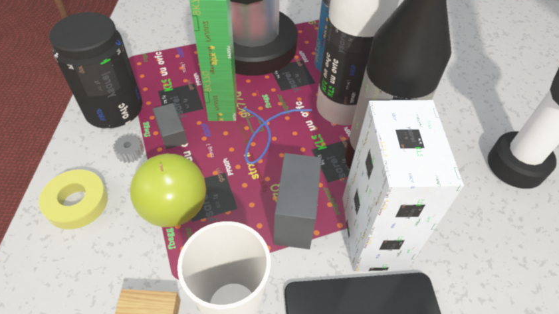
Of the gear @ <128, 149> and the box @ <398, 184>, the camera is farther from the gear.
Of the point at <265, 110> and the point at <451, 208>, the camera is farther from the point at <265, 110>.
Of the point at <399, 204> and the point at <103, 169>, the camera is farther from the point at <103, 169>.
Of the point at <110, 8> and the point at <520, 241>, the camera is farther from the point at <110, 8>.
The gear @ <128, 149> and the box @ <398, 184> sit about 356 mm from each other.
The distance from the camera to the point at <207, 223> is 500 mm.
